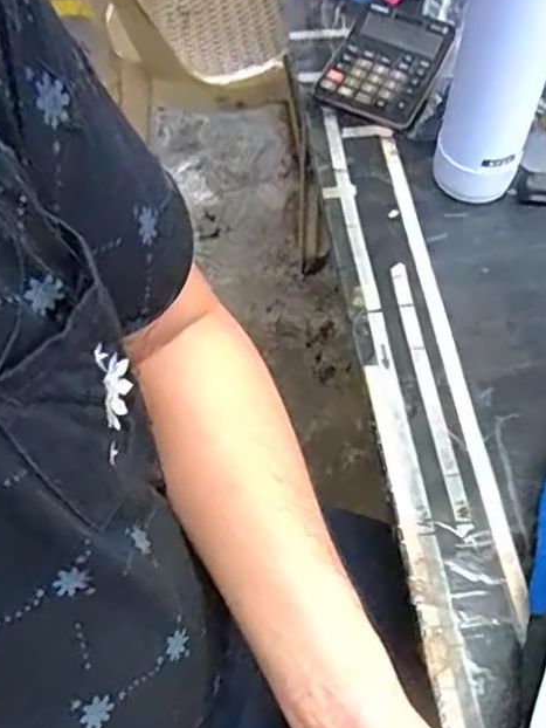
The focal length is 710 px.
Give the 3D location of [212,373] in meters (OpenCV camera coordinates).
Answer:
(-0.034, 0.007, 0.410)

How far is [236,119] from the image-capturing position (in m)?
1.983

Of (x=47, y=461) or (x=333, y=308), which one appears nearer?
(x=47, y=461)

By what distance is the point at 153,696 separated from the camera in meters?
0.339

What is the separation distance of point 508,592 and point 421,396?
16.5 centimetres

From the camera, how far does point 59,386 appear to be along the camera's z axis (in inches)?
10.65

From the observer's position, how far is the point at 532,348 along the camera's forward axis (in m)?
0.571

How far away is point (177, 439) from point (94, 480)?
0.111 meters

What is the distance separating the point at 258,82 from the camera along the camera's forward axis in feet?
4.425

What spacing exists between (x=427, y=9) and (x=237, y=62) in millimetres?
669

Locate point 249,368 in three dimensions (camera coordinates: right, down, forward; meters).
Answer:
(-0.013, 0.004, 0.421)

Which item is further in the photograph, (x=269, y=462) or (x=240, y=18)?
(x=240, y=18)

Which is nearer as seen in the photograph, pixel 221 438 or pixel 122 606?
pixel 122 606

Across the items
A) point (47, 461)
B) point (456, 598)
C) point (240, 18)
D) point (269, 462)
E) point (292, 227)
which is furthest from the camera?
point (292, 227)

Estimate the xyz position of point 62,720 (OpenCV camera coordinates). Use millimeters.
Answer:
(-90, 153, 298)

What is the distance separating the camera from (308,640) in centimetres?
35.4

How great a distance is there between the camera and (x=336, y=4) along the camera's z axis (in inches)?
32.78

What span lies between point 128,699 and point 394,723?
0.130 meters

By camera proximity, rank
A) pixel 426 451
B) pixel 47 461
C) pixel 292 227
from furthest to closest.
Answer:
1. pixel 292 227
2. pixel 426 451
3. pixel 47 461

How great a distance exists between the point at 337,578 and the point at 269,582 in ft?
0.120

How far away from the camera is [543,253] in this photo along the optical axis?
2.041 feet

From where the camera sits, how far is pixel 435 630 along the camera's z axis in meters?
0.444

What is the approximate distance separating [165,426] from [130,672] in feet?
0.451
